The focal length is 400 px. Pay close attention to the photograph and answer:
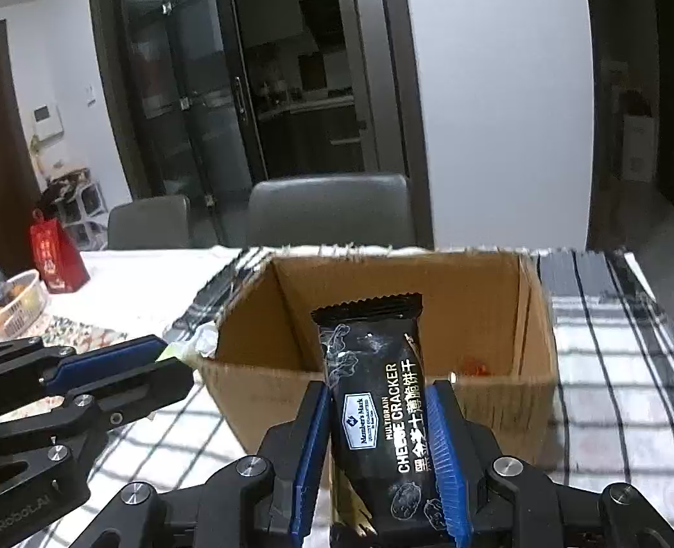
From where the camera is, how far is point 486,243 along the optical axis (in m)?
1.440

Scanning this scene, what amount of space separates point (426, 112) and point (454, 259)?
1.109 m

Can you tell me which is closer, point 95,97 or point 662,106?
point 95,97

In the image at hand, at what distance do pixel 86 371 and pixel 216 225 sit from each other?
1975mm

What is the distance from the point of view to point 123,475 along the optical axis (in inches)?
13.88

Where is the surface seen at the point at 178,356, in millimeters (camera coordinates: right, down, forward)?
(-71, 35, 163)

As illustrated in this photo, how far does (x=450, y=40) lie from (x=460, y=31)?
46 mm

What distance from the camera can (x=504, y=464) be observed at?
75 mm

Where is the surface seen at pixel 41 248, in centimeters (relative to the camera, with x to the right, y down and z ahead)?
(-75.9, -7.0, 80.2)

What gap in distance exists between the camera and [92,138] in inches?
73.17

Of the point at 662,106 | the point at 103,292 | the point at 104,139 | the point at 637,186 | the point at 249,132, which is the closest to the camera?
the point at 103,292

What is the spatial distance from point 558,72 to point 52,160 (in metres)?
2.610

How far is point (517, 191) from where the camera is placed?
1.291m

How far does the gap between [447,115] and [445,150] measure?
125 millimetres

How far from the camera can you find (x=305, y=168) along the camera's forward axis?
371.5cm

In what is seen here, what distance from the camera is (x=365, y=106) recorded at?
62.36 inches

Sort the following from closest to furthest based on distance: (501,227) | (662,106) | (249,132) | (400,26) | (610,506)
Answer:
(610,506), (400,26), (501,227), (249,132), (662,106)

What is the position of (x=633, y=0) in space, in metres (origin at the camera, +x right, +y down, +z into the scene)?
(2.295, -2.272, 1.927)

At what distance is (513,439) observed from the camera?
0.211m

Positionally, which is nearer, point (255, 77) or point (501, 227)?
point (501, 227)

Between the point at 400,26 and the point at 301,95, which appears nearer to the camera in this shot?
the point at 400,26

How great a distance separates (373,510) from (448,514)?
0.031 meters

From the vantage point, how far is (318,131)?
3.493 meters
